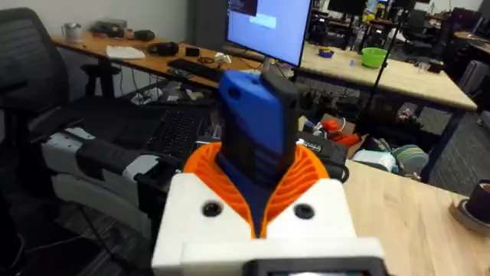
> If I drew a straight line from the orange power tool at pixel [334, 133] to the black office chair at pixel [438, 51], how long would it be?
5242 mm
